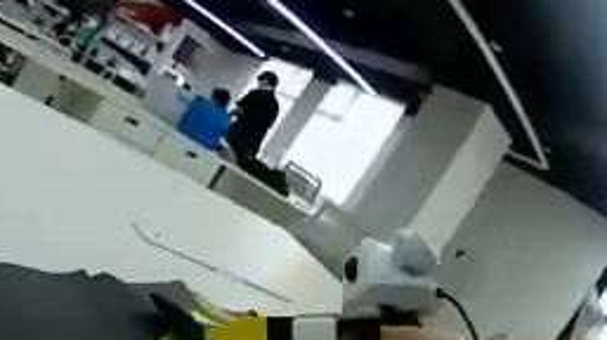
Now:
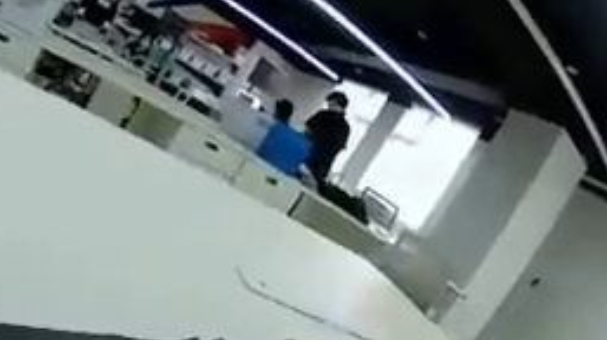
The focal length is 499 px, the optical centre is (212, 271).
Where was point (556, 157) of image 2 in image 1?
[479, 132]
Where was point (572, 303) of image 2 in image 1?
[498, 274]
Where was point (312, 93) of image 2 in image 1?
[240, 71]
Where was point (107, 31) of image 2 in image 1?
[33, 9]
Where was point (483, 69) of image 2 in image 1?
[409, 47]
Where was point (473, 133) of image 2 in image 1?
[398, 109]
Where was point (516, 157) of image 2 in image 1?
[440, 132]
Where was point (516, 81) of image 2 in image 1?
[441, 59]
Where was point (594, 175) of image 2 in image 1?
[518, 150]
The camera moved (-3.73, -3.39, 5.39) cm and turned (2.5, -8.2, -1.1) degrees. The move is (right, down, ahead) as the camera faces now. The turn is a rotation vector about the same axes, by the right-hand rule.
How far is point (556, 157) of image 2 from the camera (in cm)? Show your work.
Match in image 1: (479, 132)
Lens distortion: too large to triangulate
Depth by eye ~ 361.4 cm
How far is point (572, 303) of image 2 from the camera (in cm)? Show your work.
Match in image 1: (498, 274)
Lens distortion: too large to triangulate
Depth by eye ~ 401.4 cm
